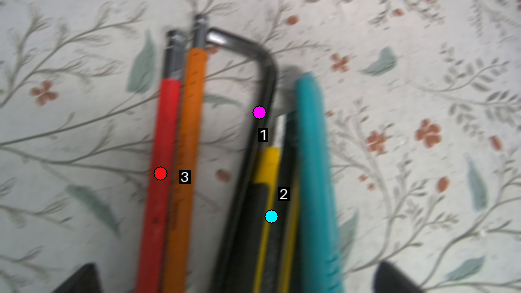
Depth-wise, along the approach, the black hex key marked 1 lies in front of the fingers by 7.9 cm.
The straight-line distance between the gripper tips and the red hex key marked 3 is 6.3 cm.
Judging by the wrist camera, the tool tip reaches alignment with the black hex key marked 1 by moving up.
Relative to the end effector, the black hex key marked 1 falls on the right.
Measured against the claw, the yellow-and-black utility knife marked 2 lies right.
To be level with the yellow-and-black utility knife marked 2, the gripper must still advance 4.4 cm.
